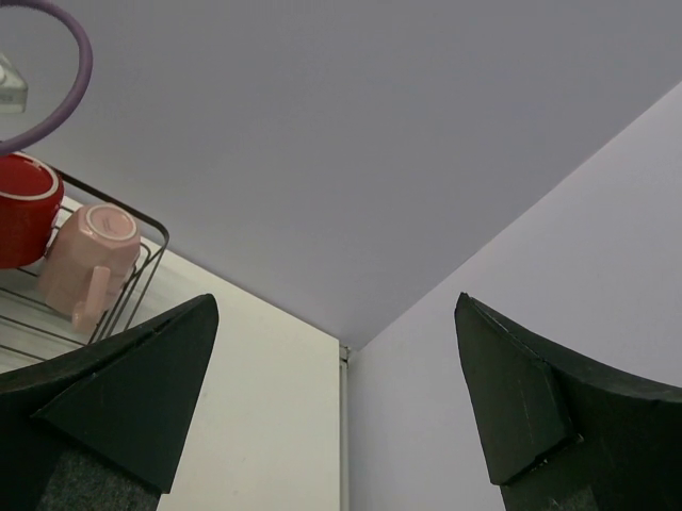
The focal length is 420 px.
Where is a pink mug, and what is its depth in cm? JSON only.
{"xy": [93, 252], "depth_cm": 41.6}
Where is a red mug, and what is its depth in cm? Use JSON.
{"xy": [32, 188], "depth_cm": 38.2}
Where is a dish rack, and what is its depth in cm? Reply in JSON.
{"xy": [36, 334], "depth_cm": 44.1}
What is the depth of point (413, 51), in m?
0.47
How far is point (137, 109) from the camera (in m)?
0.50
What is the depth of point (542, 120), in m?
0.51
